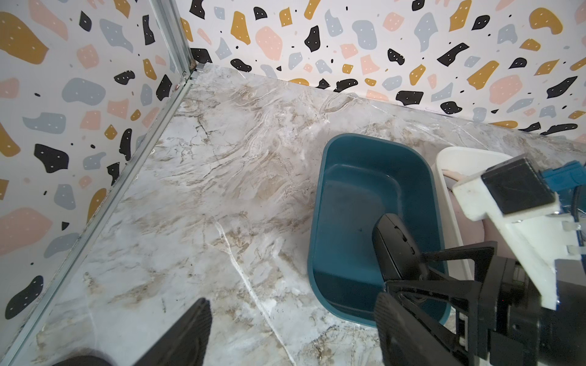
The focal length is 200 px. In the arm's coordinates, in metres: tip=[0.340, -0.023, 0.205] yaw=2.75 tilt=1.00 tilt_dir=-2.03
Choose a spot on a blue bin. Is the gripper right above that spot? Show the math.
Blue bin: at (375, 174)
Going straight down, the gripper lands at: (275, 313)
Gap right in the image ≈ 0.171 m
Gap up in the image ≈ 0.198 m
Image right, in the arm's axes = (cos(yaw), sin(yaw)) = (cos(2.75), sin(2.75)) = (-0.924, 0.382)
Image up, in the arm's axes = (-sin(yaw), cos(yaw)) = (-0.382, -0.924)
Move = gap right · image right + gap up · image up = 0.171 · (-0.924, 0.382) + 0.198 · (-0.382, -0.924) = (-0.234, -0.118) m
New position = tip + move = (0.340, -0.023) + (-0.234, -0.118) = (0.106, -0.141) m
Distance to move = √((-0.234)² + (-0.118)²) = 0.262 m
Lined up (within 0.02 m)? 0.262 ≥ 0.02, so no
